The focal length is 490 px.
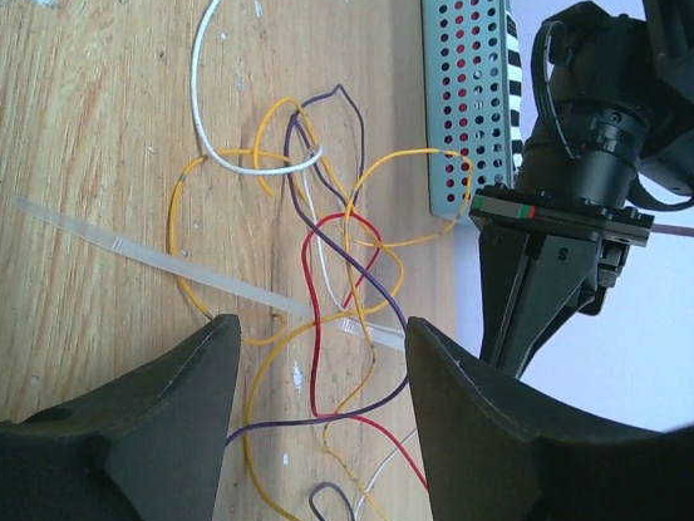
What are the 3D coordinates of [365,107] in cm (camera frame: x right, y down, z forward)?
(1.2, -10.3, 33.4)

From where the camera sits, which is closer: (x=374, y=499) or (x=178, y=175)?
(x=178, y=175)

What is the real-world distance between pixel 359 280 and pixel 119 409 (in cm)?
23.3

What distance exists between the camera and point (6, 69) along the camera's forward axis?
0.104 meters

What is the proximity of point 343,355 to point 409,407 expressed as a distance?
153 millimetres

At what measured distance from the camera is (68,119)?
118 millimetres

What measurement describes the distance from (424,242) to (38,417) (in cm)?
43.4

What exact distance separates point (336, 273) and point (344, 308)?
2.3 centimetres

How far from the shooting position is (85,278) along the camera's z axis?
0.396 feet

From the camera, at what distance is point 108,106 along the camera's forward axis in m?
0.130

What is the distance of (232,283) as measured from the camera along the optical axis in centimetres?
17.9

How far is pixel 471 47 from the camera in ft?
1.628

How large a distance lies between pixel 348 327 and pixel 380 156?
0.455 feet

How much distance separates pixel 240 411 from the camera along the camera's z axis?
181 mm

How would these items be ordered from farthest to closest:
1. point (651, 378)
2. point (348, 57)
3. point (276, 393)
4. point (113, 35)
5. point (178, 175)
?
point (651, 378) → point (348, 57) → point (276, 393) → point (178, 175) → point (113, 35)

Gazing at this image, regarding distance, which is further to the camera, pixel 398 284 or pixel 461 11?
pixel 461 11

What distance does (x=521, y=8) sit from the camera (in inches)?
27.25

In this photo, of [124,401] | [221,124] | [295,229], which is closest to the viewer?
[124,401]

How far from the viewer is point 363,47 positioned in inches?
13.27

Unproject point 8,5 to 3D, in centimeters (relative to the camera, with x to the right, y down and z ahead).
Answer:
(-7.4, -5.5, 10.6)

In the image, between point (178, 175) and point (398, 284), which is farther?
point (398, 284)

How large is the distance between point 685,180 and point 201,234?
29.1 cm

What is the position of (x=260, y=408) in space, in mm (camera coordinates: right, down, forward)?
(-34, 59, 194)
